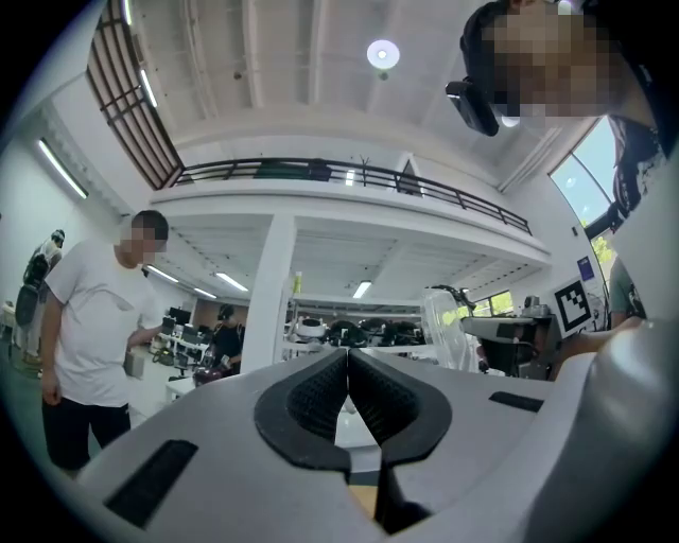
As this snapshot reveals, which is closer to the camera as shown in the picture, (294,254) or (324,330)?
(324,330)

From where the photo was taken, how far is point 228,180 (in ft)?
5.183

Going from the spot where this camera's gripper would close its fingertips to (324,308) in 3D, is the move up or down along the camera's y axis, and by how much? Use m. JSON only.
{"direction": "down", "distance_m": 0.425}

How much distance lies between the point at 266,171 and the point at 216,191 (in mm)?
872

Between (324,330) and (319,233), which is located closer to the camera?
(324,330)

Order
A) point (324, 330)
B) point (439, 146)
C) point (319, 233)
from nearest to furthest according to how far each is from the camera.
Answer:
point (324, 330)
point (319, 233)
point (439, 146)

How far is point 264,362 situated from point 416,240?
2.001 meters

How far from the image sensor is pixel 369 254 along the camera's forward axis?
108.61 inches

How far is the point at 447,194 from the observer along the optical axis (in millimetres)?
2403

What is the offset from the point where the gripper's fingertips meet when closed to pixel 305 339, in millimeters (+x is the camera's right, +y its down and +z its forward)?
(-331, 549, 1162)

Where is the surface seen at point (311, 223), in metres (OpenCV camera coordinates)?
(-0.345, -0.492, 1.683)

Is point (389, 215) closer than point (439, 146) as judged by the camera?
Yes

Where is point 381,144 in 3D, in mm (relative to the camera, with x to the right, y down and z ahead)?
(839, -2743, 2988)

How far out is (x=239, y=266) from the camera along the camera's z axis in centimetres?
335.0

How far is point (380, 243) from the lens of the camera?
8.086 feet

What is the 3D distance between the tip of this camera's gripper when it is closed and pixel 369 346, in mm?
1374

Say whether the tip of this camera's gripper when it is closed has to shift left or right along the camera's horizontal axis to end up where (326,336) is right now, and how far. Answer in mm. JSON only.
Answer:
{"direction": "left", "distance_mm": 162}

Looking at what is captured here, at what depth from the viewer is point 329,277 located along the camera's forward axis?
12.203 ft

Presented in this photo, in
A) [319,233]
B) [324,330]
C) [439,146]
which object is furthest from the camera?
[439,146]

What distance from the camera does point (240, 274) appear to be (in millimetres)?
3737

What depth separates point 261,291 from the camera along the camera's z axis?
125.3 cm

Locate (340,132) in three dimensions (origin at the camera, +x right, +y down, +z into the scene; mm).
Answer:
(-70, -2858, 2760)

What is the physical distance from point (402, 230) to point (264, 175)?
6.871 feet

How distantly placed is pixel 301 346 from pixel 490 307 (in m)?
5.966

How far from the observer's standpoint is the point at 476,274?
134.29 inches

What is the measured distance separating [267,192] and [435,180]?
322.1cm

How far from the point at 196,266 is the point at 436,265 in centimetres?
589.6
